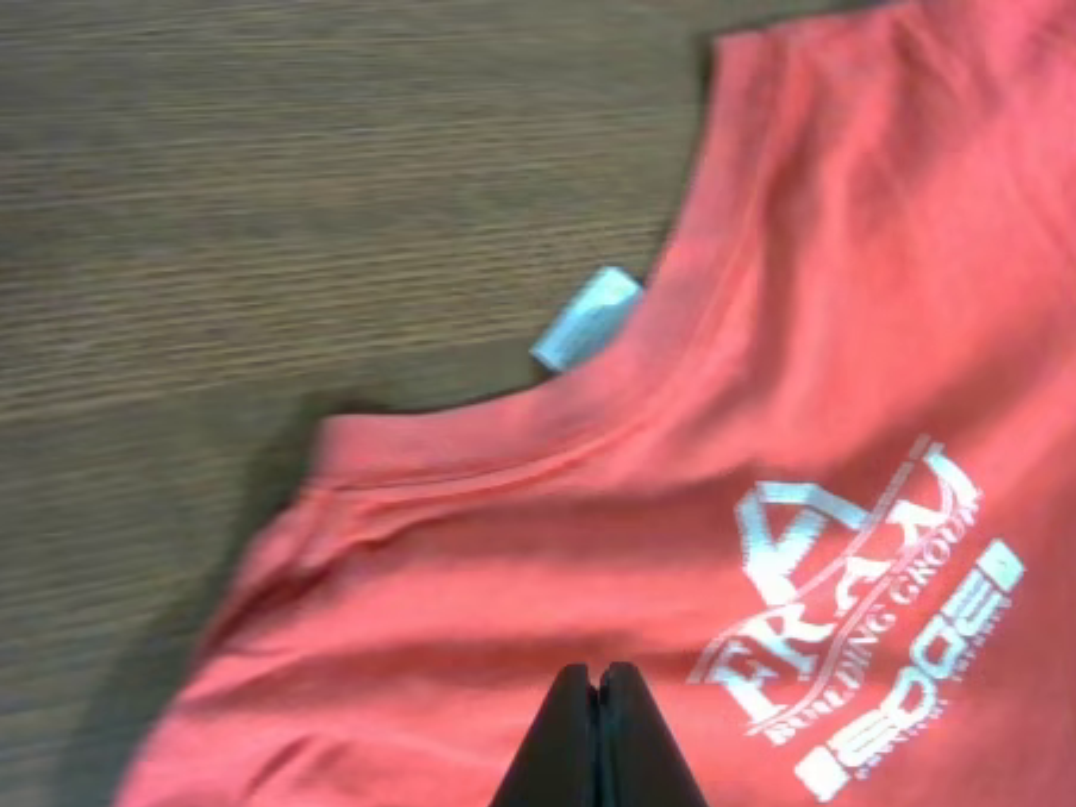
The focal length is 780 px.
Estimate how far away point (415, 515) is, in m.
0.20
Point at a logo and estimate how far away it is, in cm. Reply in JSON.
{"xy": [791, 658], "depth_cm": 22.3}
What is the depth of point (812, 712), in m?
0.22
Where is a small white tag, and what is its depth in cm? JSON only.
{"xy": [591, 320], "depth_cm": 21.7}
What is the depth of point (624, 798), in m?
0.06
